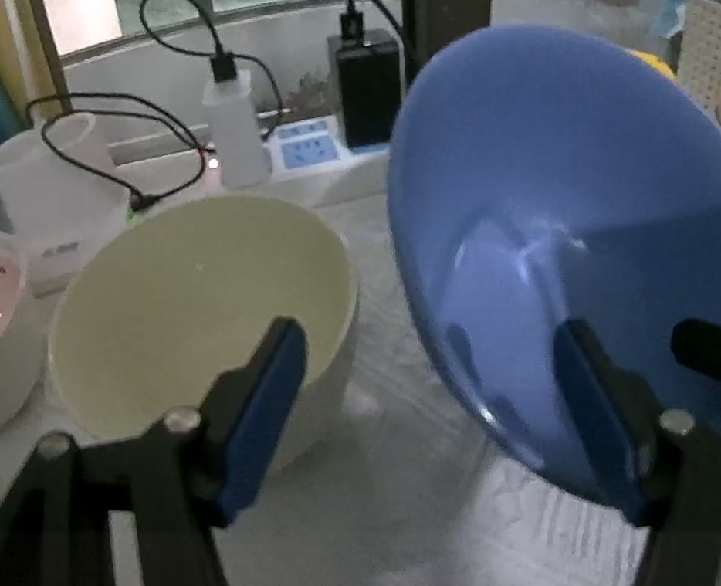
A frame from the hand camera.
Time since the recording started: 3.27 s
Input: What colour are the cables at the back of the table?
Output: Black.
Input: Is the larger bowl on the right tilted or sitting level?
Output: It is tilted, with its inside facing the camera.
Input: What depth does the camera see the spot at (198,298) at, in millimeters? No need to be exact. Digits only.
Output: 210
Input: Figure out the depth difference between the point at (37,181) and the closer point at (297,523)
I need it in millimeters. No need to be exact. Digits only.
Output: 85
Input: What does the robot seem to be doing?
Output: It seems to be handling a bowl with its gripper next to another one on a table.
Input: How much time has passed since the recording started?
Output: 3.27 s
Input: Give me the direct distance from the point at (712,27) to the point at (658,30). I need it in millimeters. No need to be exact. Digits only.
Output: 70
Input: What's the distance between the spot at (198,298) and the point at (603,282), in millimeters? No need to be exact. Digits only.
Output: 175
